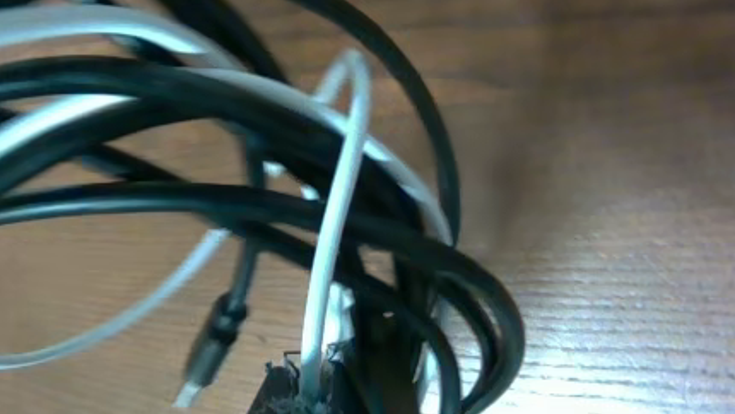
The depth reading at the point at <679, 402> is 174 millimeters.
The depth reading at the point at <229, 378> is 246 millimeters.
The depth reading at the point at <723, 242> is 169 millimeters.
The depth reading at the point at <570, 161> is 186 millimeters.
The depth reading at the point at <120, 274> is 275 millimeters.
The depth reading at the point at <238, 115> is 83 millimeters.
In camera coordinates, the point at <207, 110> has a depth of 79 millimeters.
